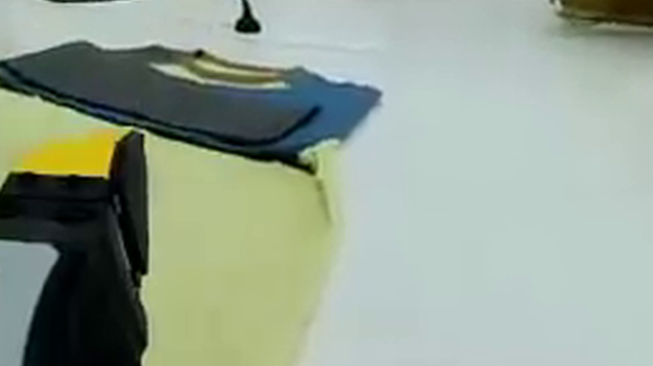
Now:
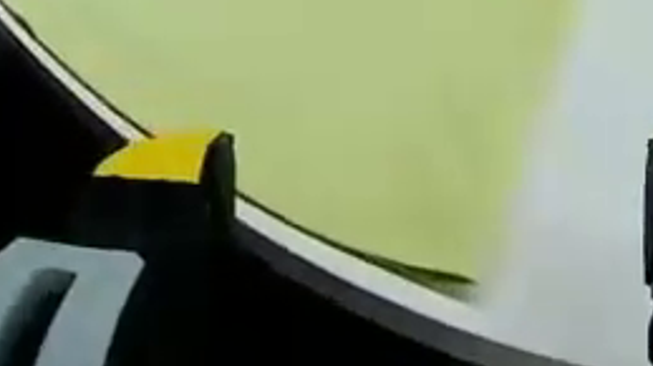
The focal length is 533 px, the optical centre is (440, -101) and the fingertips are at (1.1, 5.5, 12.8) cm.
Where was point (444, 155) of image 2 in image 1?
out of view
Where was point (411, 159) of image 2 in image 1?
out of view
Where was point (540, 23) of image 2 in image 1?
[298, 269]
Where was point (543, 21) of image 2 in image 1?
[301, 267]
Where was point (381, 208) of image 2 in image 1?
out of view
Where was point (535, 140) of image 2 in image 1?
out of view
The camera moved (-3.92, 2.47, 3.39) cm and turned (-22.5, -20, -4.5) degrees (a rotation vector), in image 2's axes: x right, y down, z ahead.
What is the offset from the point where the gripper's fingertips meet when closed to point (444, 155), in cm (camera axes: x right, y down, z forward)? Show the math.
Match in image 1: out of view, so can't triangulate
Depth by eye ≈ 15.5 cm
Right of the camera ≈ 0.1 cm
Down from the camera ≈ 8.1 cm
From the fingertips = (right, down, depth) - fingertips = (0.1, 8.1, 15.5) - (1.1, 5.5, 12.8) = (-1.0, 2.6, 2.7) cm
If I closed now, would that point be between the fingertips? no
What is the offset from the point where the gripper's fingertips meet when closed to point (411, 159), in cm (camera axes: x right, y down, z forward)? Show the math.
Match in image 1: out of view, so can't triangulate
Depth by eye ≈ 15.2 cm
Right of the camera ≈ -0.9 cm
Down from the camera ≈ 8.1 cm
From the fingertips = (right, down, depth) - fingertips = (-0.9, 8.1, 15.2) - (1.1, 5.5, 12.8) = (-2.0, 2.6, 2.4) cm
If I closed now, would that point be between the fingertips? no
